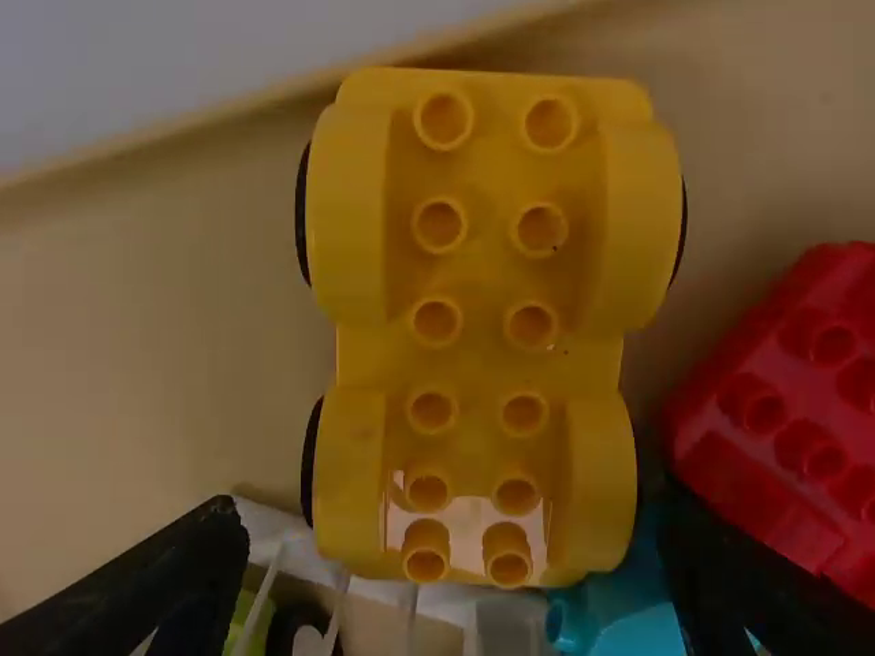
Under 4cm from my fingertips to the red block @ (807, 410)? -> No.
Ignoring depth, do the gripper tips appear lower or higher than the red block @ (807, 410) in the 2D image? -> Lower.
